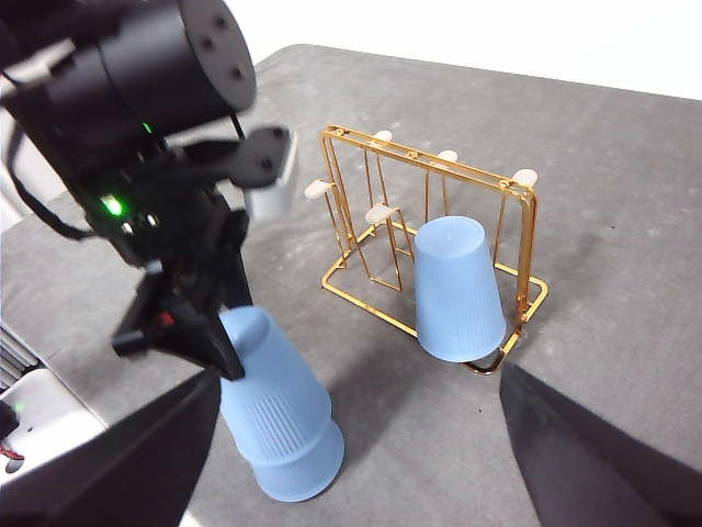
**If the cupholder is pushed straight away from the nested cups, which way does the cupholder slide in the image, left or right?**
Right.

**If the nested cups drifted to the left in the image and the cupholder didn't move, would the two get closer horizontally?**
No.

**Viewing this photo on a small screen that starts at the top and scrolls down, which of the nested cups or the cupholder comes into view first?**
The cupholder.

